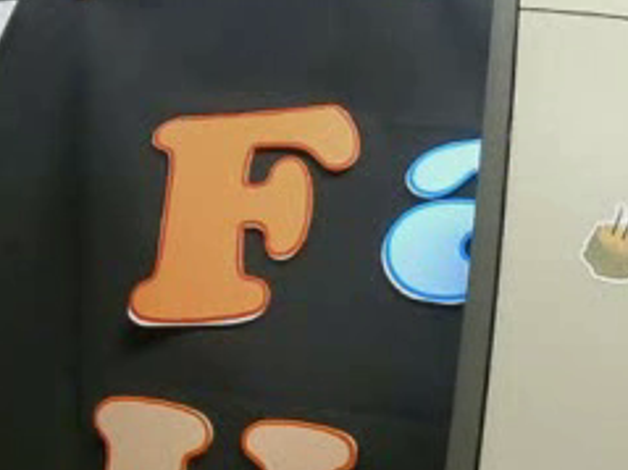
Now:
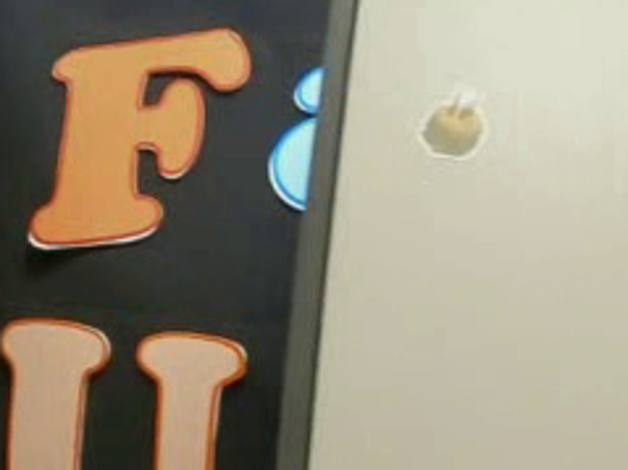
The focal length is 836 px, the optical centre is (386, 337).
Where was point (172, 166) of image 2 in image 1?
[279, 247]
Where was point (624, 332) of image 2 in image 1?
out of view
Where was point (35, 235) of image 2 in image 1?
[135, 310]
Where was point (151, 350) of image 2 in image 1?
[256, 436]
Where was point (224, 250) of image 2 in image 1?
[334, 337]
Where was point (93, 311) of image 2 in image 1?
[194, 391]
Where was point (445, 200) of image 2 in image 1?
[604, 318]
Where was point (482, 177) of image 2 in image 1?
out of view
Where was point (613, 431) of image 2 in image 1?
out of view
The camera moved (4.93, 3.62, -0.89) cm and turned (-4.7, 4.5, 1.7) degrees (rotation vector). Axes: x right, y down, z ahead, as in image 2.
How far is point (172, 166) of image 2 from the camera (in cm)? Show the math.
In image 1: (279, 247)
Lens distortion: too large to triangulate
Depth by eye ≈ 104.7 cm
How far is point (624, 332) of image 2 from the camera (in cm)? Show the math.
In image 1: out of view, so can't triangulate
Depth by eye ≈ 43.8 cm
